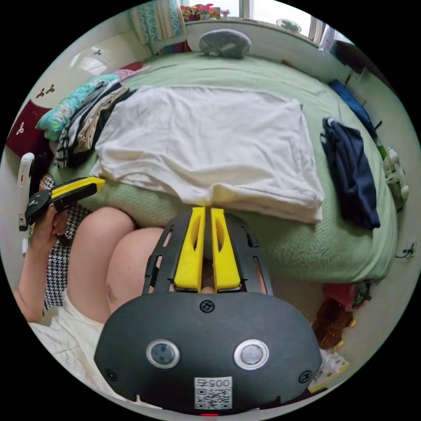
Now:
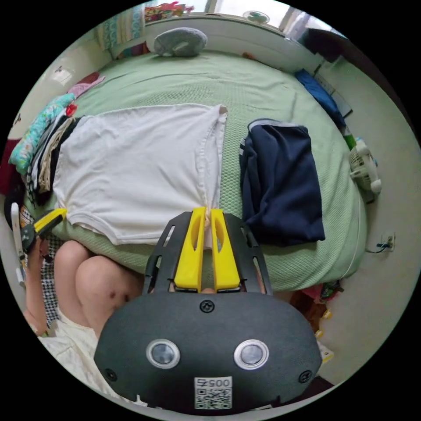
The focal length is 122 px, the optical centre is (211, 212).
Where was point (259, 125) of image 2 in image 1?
[334, 121]
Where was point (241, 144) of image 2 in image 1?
[322, 134]
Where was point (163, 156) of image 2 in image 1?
[262, 127]
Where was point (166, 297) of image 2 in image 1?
on the gripper
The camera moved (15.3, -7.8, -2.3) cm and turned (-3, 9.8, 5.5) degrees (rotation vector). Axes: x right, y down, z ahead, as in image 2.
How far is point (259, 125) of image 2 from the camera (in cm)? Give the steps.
Same point in image 1: (334, 121)
Lens distortion: too large to triangulate
Depth by eye ≈ 20.9 cm
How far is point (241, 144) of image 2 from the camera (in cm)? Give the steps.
Same point in image 1: (322, 134)
Lens distortion: too large to triangulate
Depth by eye ≈ 24.2 cm
